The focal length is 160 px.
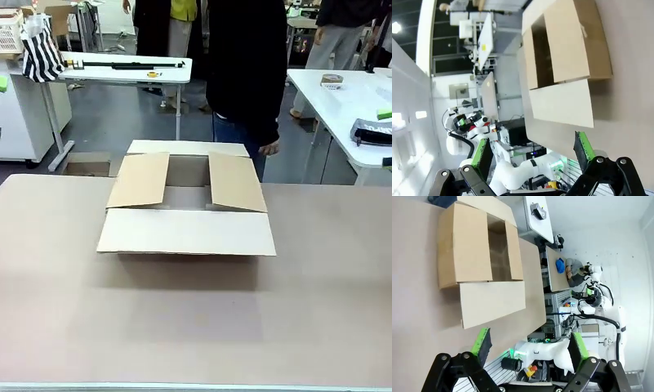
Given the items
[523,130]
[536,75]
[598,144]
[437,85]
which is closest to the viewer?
[598,144]

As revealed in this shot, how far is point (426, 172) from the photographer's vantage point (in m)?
3.11

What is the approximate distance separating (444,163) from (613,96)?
20.912 feet

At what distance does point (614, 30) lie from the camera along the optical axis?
1.160 feet

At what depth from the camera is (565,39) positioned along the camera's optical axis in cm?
39.3

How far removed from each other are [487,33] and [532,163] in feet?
6.05

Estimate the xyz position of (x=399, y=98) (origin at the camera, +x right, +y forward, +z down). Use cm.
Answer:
(-258.2, 255.4, -1.4)

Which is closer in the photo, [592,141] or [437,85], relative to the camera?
[592,141]

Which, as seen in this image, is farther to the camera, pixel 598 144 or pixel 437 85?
pixel 437 85

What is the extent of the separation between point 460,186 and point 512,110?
3.66m

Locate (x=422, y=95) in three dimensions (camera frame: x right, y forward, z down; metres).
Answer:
(-3.275, 4.404, -0.107)

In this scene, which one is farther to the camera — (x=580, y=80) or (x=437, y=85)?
(x=437, y=85)

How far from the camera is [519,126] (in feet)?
6.44

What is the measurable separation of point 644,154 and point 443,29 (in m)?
7.61

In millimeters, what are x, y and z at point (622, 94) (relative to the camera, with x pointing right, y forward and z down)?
(266, 362, -11)

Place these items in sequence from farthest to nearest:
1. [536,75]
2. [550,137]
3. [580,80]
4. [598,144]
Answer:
[550,137]
[536,75]
[598,144]
[580,80]

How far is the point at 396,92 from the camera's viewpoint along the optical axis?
2449 millimetres

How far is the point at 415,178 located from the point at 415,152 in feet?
2.23

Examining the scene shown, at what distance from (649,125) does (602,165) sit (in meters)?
0.32

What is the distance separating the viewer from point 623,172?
3.03 inches

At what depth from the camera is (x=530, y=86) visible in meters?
0.64

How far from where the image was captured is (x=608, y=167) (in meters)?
0.09

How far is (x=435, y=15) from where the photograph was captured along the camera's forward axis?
16.783 feet
